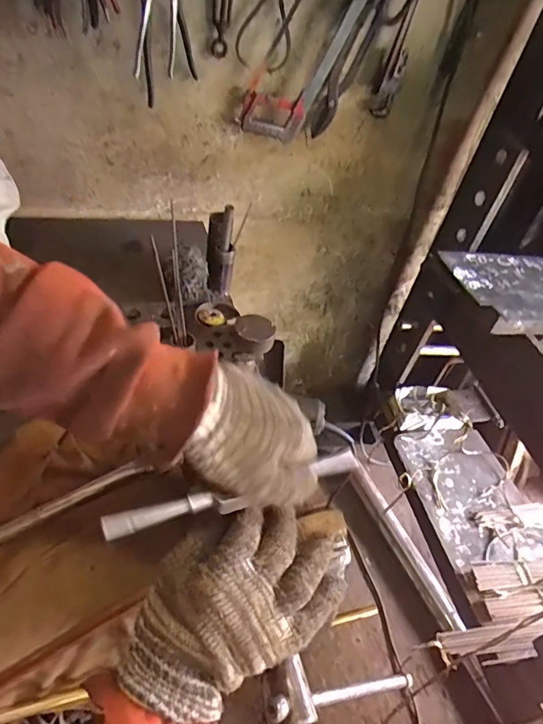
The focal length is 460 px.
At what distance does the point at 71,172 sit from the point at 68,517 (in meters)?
0.698

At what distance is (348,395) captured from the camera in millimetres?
1666

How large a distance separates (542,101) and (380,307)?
709 millimetres

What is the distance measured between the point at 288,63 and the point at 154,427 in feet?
2.881

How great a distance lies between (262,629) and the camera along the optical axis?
0.332 meters

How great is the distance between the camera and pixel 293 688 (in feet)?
1.307

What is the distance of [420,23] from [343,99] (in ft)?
0.630

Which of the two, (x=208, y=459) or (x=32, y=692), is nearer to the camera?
(x=208, y=459)

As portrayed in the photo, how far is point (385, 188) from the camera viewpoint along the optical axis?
1.224 metres

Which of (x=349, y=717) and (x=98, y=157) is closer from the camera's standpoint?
(x=98, y=157)

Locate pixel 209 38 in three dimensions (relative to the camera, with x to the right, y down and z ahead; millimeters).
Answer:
(-111, -585, 832)

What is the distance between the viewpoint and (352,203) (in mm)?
1233

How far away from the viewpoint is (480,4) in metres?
0.935

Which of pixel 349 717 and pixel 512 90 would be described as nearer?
pixel 512 90

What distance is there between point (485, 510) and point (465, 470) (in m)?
0.121

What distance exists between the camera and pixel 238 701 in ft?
3.684

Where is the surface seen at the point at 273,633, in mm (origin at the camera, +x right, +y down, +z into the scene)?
(1, 198, 335)

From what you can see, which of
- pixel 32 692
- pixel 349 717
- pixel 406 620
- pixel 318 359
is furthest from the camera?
pixel 318 359

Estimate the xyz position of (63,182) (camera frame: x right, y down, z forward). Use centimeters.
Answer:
(-41.8, -36.1, 92.4)

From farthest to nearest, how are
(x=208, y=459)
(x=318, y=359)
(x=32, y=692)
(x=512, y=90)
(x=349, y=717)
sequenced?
(x=318, y=359) → (x=349, y=717) → (x=512, y=90) → (x=32, y=692) → (x=208, y=459)

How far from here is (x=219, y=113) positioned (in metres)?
0.962

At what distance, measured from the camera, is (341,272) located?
1366 mm

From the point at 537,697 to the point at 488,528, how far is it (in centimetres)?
36.8
